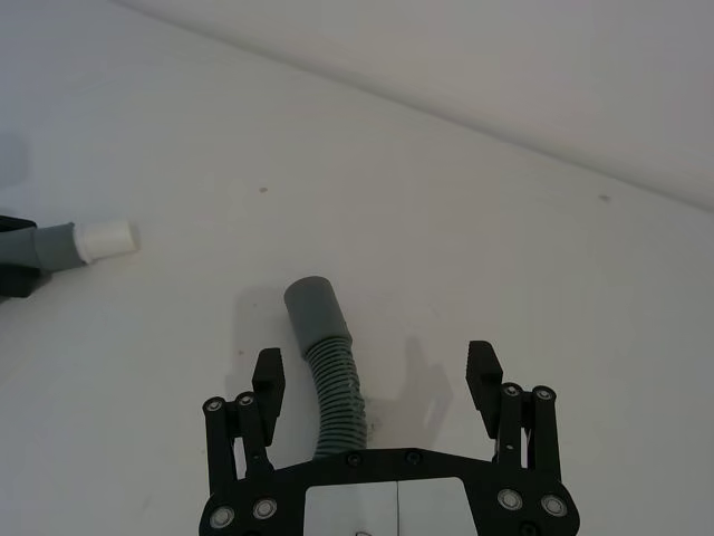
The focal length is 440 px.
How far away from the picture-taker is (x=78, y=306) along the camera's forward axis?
266 millimetres

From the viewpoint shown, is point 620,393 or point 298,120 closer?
point 620,393

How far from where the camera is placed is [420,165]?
0.37m

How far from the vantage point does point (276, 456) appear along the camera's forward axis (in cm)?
23.2

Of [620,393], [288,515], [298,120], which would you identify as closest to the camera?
[288,515]

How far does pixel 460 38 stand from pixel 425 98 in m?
0.06

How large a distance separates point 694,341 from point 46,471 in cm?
41.0

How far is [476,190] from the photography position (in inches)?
14.18

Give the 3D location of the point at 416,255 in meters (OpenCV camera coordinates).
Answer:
(0.042, -0.009, 0.318)

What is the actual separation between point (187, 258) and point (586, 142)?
35.1cm

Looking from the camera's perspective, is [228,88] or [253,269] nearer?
[253,269]

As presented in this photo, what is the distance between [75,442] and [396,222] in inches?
9.43

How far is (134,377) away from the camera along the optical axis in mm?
247

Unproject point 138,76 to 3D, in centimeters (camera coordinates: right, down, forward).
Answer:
(-19.4, -16.9, 38.2)

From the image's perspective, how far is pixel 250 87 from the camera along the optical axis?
1.287 ft

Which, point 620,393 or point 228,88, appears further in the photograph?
point 228,88

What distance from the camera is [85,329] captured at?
25.9 centimetres

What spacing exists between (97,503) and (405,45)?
39.4 cm

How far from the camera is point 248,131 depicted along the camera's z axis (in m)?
0.36

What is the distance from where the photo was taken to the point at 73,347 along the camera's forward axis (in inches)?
9.93

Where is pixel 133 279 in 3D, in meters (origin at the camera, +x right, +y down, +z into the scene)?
(-0.144, 0.007, 0.279)

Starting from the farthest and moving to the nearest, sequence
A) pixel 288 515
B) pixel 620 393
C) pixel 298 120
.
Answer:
1. pixel 298 120
2. pixel 620 393
3. pixel 288 515

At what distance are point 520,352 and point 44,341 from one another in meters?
0.29
